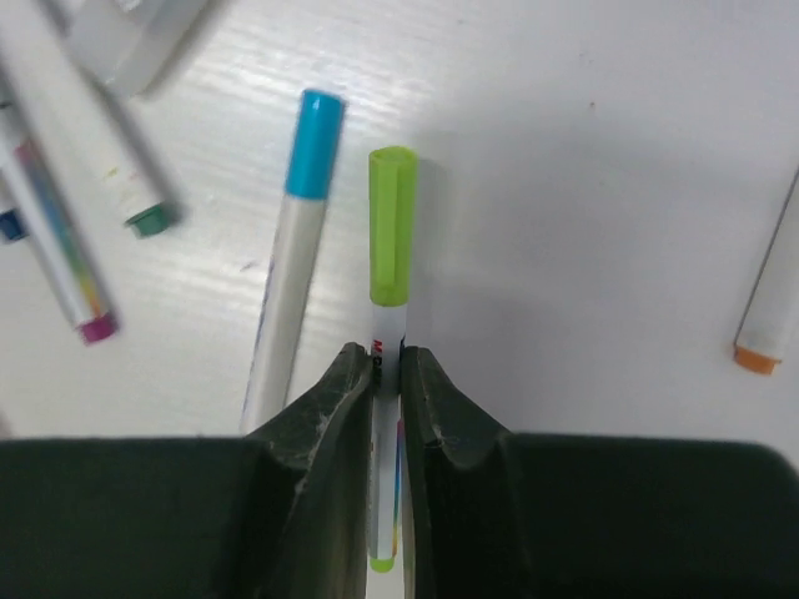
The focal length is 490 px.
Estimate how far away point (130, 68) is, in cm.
13.6
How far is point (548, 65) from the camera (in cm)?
14.0
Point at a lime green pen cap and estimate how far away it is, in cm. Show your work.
Pixel: (392, 165)
Opposite edges: (393, 146), (393, 306)
Size in pixels = 306 - 146 = 160 px
Real size ≈ 4.2 cm
Distance = focal length · real size / size in pixels = 490 · 4.2 / 160 = 12.9 cm
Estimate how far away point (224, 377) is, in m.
0.170
